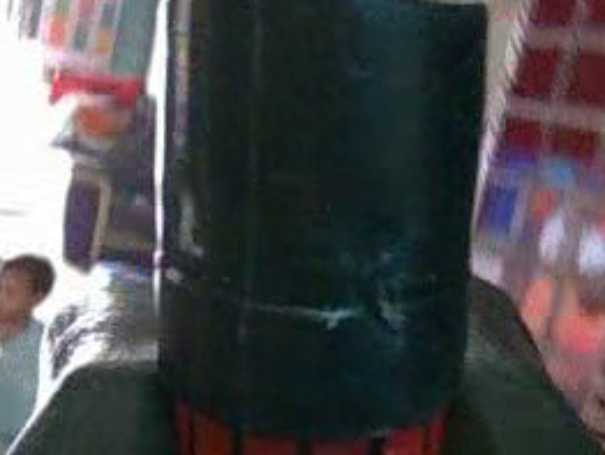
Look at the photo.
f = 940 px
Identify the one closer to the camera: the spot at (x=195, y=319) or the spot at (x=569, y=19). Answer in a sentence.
Between the spot at (x=195, y=319) and the spot at (x=569, y=19), the one closer to the camera is the spot at (x=195, y=319).
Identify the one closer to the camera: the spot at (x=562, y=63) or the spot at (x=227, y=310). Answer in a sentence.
Between the spot at (x=562, y=63) and the spot at (x=227, y=310), the one closer to the camera is the spot at (x=227, y=310).
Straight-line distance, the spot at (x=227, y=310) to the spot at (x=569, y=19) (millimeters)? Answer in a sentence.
The spot at (x=227, y=310) and the spot at (x=569, y=19) sit about 633 mm from each other.
